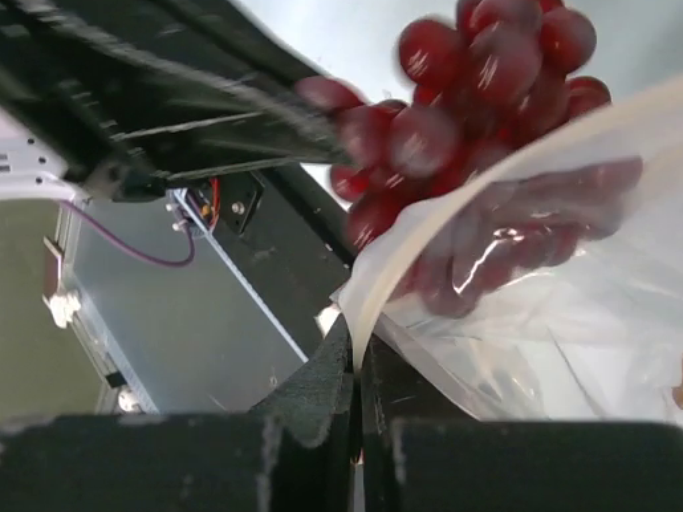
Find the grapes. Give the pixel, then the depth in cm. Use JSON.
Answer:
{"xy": [484, 84], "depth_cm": 15.4}

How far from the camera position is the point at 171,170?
19.5 centimetres

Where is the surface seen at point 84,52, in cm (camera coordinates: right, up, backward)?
(-7.7, 6.1, -15.8)

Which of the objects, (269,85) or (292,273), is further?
(292,273)

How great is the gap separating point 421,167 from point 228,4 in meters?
0.077

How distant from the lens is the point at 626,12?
30.7cm

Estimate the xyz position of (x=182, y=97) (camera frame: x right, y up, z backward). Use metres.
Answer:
(-0.051, 0.051, -0.169)

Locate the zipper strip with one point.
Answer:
(409, 242)

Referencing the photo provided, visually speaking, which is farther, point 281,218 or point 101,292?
point 101,292

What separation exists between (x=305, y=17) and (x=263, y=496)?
1.674 feet

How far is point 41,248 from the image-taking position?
1064 mm

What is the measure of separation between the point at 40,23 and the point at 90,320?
909 millimetres

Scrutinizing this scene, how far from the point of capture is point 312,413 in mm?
78

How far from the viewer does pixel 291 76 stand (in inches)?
6.39

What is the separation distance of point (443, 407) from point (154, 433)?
2.23 inches

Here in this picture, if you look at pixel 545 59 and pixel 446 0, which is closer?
pixel 545 59

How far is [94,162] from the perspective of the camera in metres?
0.188

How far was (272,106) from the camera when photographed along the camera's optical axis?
0.520 feet

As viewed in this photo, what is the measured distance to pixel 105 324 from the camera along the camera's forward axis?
91.3 centimetres
